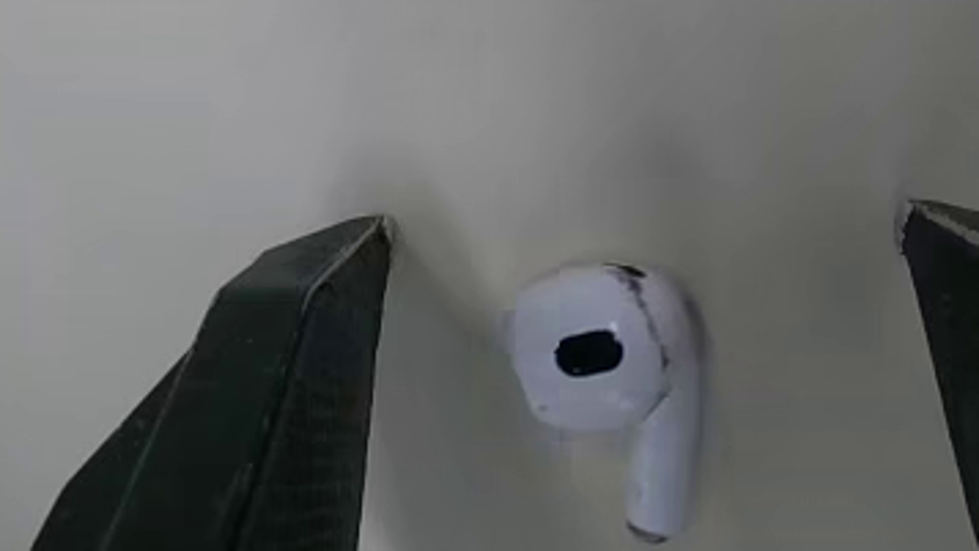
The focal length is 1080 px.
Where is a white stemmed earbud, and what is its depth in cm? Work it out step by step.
Position in the image: (604, 341)
Endpoints: (559, 426), (699, 370)
Apparent span = sqrt((699 - 559)**2 + (426 - 370)**2) = 151 px
Actual span ~ 1.4 cm
Depth = focal length * actual span / apparent span = 1080 * 1.4 / 151 = 10.0 cm
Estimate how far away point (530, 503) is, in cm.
10.8
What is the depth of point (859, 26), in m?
0.09
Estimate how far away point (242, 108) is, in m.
0.10
